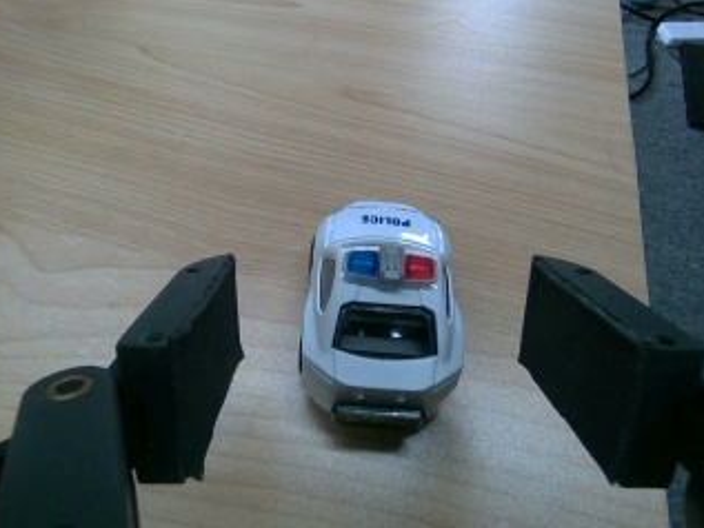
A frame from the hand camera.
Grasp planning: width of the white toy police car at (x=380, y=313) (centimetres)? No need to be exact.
4 centimeters

